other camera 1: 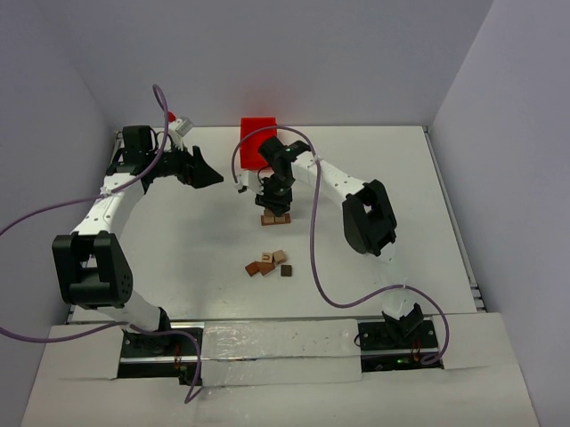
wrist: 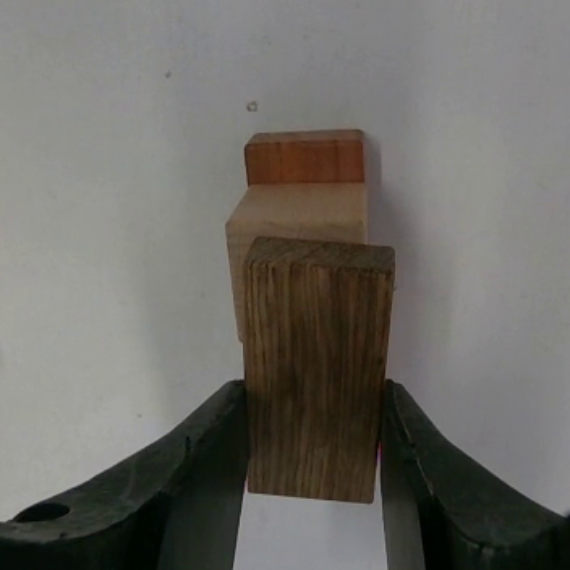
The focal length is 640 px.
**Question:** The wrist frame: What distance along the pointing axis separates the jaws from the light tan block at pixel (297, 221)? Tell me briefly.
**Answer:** About 0.8 inches along the axis.

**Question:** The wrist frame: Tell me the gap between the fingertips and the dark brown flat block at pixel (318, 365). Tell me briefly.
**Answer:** 0.8 inches.

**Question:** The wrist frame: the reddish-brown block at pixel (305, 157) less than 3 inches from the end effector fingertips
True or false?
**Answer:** true

